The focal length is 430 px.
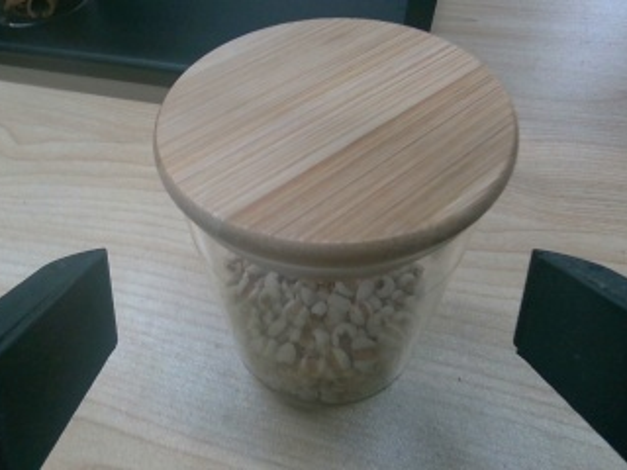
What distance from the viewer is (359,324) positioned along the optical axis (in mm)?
84

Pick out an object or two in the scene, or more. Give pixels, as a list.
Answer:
- glass jar (332,243)

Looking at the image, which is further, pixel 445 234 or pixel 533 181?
pixel 533 181

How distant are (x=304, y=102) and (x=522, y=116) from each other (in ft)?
0.52

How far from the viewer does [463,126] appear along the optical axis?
0.08 meters

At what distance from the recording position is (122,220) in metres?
0.17

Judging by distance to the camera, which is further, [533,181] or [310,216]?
[533,181]

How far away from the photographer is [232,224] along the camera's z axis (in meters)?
0.06

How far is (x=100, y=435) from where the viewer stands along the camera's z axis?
122 mm

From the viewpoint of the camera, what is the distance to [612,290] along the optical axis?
77 millimetres

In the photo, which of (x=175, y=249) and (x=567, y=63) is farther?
(x=567, y=63)

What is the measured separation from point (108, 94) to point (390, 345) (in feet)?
0.66

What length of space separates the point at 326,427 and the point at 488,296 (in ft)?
0.23

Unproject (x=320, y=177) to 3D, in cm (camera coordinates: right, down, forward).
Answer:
(0.1, -0.9, 6.8)

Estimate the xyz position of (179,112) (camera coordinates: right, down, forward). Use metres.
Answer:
(-0.025, -0.023, 0.078)

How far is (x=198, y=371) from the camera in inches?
5.26

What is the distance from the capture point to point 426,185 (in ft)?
0.22

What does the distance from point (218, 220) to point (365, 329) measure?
40 millimetres
